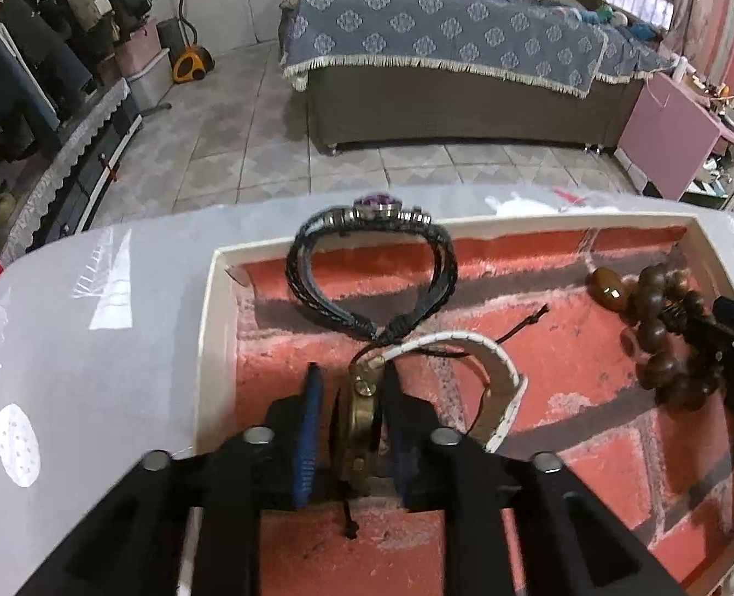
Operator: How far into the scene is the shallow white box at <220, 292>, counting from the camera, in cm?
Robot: 14.3 cm
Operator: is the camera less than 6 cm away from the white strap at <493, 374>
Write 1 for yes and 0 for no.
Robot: 0
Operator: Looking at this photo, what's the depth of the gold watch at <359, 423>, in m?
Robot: 0.100 m
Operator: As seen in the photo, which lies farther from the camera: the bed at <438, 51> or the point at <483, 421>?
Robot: The bed at <438, 51>
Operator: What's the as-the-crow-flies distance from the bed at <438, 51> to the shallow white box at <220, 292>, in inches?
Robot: 49.3 in
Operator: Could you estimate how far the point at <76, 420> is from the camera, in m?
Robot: 0.126 m
